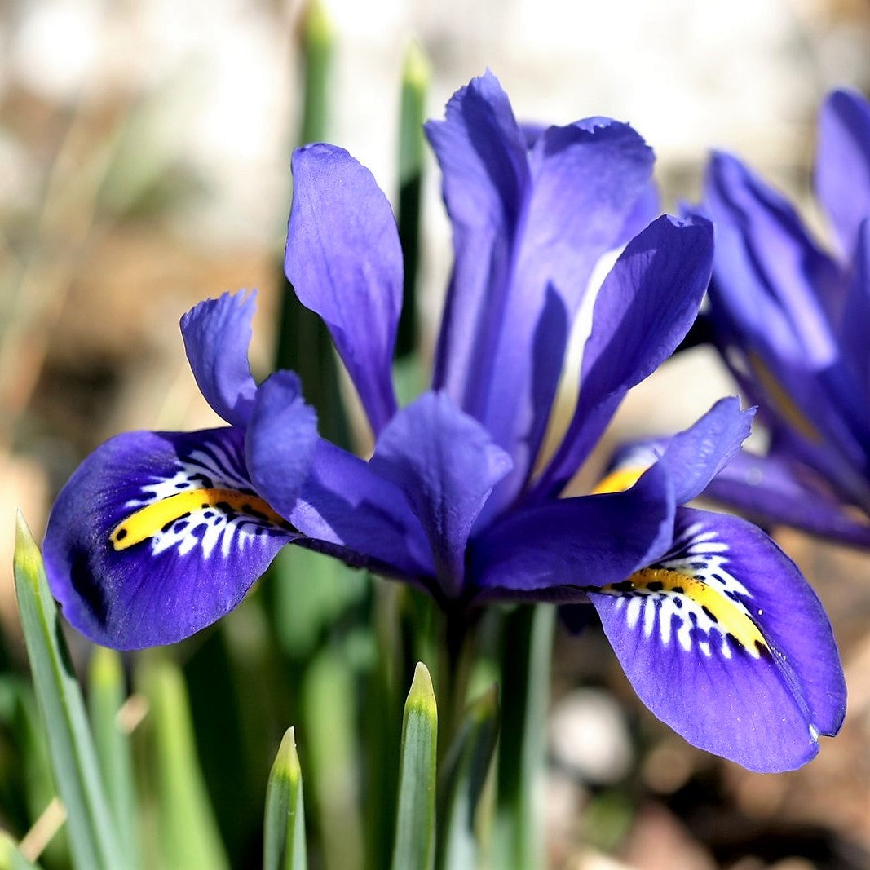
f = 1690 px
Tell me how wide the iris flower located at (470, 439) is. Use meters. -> Probably around 0.052 meters.
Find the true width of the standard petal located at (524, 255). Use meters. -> That'd be about 0.012 meters.
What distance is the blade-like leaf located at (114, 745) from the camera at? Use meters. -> It's about 0.149 meters away.
